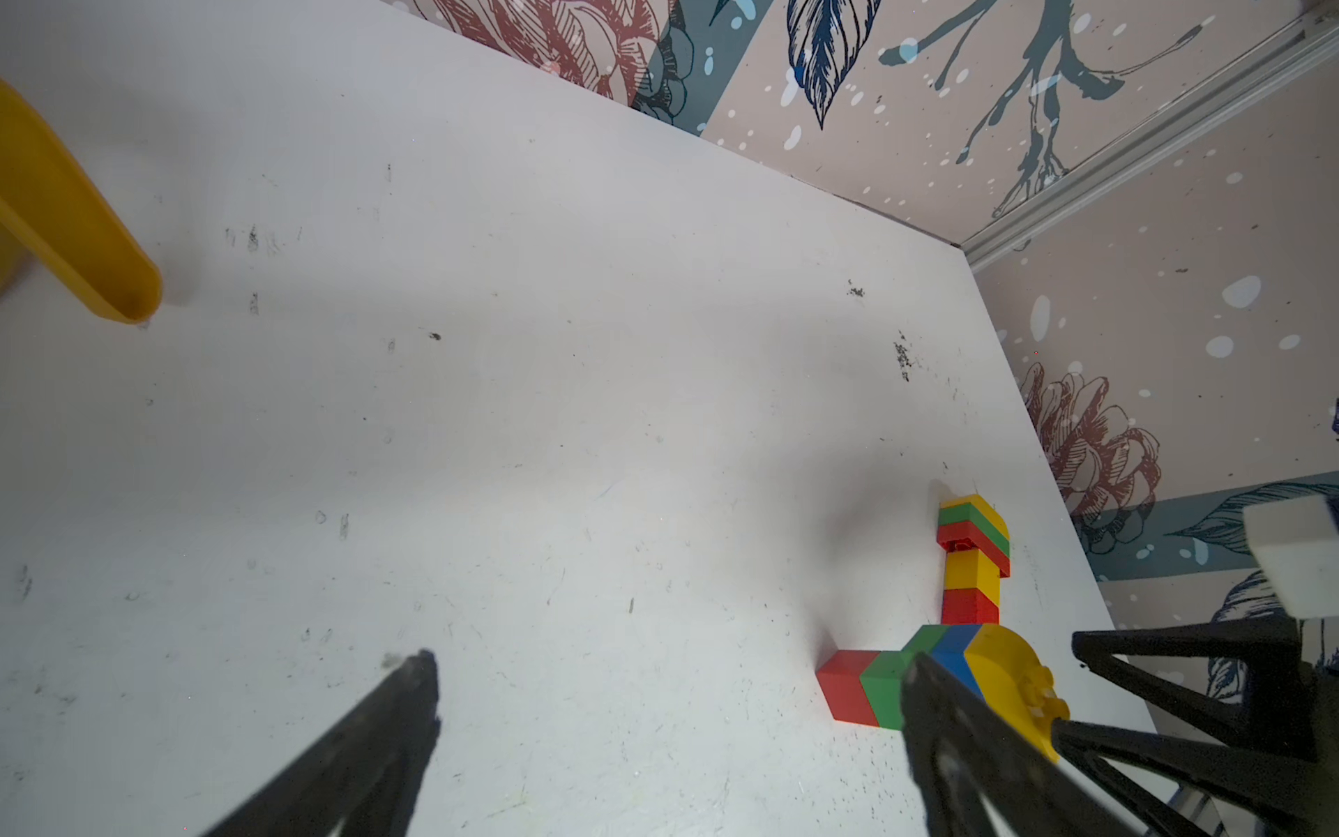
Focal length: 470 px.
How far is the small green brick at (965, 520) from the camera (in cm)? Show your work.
Physical size ~ 7.0 cm
Endpoints: (941, 509), (1008, 539)
Apparent size = sqrt((1008 - 941)**2 + (539 - 509)**2) = 73 px
Distance from the camera = focal length * physical size / apparent size = 470 * 7.0 / 73 = 45.1 cm
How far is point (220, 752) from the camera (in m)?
0.182
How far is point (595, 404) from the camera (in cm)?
32.2
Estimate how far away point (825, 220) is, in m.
0.576
